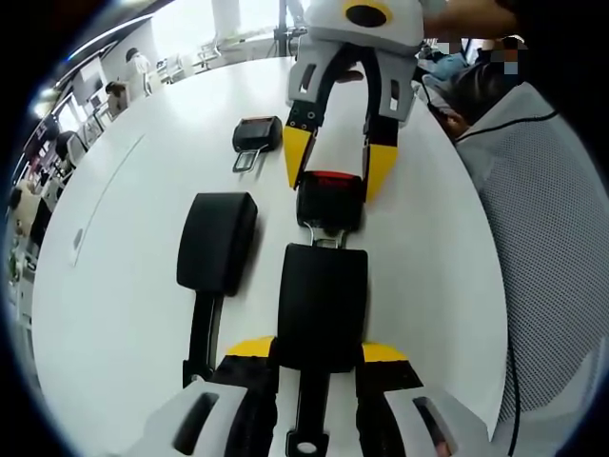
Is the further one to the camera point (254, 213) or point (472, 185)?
point (472, 185)

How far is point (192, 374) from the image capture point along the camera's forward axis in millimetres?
99

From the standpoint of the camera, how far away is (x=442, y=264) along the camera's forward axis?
0.477 ft

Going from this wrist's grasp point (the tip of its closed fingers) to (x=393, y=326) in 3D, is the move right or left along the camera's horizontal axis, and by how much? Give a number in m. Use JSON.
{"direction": "right", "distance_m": 0.054}

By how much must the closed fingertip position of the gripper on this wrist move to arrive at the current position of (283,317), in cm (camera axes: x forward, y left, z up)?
(-0.8, 2.0, 1.6)

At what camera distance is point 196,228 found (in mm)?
125

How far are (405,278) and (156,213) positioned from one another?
0.799 ft

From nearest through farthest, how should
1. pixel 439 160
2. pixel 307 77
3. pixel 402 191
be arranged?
pixel 307 77
pixel 402 191
pixel 439 160

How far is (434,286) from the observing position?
0.138m

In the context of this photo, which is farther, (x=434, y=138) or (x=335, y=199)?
(x=434, y=138)

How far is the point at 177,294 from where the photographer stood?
0.132 m

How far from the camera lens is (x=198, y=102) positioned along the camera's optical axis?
278mm

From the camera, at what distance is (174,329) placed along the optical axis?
120 millimetres

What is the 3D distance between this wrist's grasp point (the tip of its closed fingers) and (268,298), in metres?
0.043

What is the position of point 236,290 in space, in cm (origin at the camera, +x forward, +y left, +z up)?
(13.5, 5.5, -3.5)

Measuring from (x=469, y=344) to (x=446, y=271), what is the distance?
69mm

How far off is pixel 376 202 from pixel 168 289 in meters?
0.194

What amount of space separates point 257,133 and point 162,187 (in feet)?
0.416

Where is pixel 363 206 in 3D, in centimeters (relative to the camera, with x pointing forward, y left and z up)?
(16.7, -4.4, 3.2)

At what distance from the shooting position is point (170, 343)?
11.4 centimetres

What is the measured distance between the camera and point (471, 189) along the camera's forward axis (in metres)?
0.184

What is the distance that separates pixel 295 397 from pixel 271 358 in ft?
0.178

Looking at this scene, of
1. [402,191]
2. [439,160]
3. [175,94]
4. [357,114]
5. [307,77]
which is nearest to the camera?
[307,77]

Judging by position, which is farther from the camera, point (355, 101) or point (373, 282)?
point (355, 101)

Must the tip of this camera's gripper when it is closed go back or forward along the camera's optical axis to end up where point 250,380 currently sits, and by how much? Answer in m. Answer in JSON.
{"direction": "back", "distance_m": 0.051}

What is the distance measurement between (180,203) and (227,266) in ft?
0.352

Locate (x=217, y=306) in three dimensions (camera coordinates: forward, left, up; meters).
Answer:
(0.128, 0.068, -0.045)
